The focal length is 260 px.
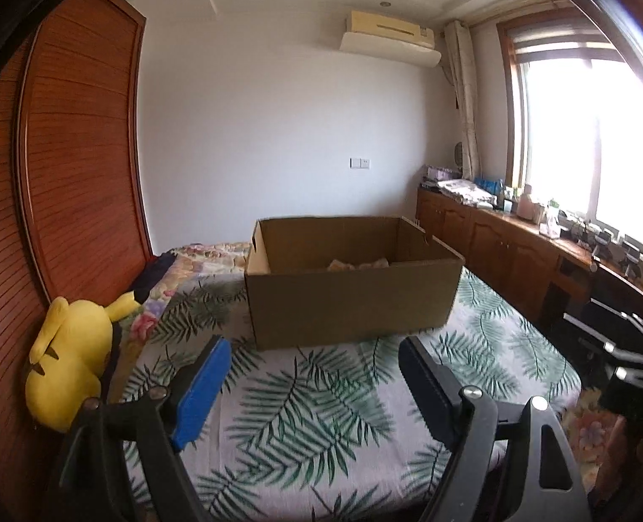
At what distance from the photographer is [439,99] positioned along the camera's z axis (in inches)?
75.33

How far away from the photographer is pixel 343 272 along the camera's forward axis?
303 mm

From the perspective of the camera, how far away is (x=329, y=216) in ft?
1.694

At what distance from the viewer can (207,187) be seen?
195.4 cm

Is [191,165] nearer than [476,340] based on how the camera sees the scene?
No

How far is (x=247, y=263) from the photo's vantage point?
31.1 cm

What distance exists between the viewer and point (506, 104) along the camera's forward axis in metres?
1.331

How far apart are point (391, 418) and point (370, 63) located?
241.5cm

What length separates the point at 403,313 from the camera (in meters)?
0.352

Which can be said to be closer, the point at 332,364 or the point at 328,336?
the point at 332,364

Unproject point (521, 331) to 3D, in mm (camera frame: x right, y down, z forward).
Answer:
(366, 124, 354)

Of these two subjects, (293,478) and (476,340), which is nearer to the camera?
(293,478)

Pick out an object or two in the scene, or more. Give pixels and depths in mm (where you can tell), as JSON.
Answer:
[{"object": "yellow plush toy", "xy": [72, 357]}, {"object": "bed", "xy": [309, 416], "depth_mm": 244}, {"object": "wooden wardrobe", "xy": [65, 193]}, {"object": "wooden cabinet", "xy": [520, 252], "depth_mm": 1152}, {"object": "open brown cardboard box", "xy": [352, 298], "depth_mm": 323}]

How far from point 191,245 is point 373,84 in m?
1.912

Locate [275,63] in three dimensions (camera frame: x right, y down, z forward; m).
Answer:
(-0.363, -1.606, 1.616)

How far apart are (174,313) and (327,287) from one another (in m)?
0.294

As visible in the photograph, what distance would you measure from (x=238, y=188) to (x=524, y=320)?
6.828 ft

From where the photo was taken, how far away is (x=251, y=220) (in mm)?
2140
